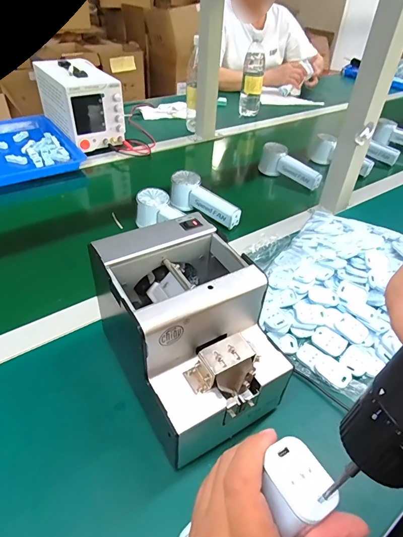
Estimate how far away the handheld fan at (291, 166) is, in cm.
77.8
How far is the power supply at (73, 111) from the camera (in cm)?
88.3
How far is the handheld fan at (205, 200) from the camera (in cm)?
64.0
